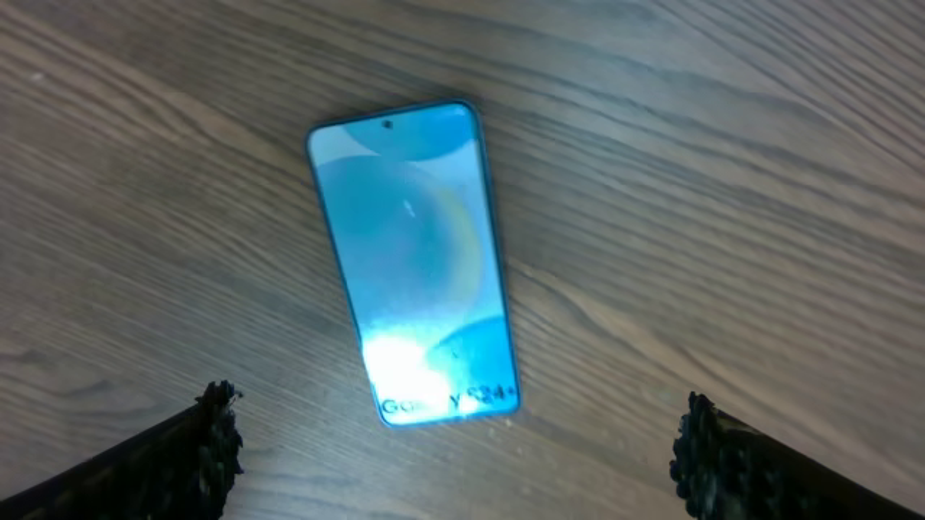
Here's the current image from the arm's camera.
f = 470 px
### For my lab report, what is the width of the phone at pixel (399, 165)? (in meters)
roughly 0.074 m

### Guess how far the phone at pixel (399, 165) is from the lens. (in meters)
roughly 0.202 m

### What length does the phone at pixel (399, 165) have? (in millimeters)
roughly 154 mm

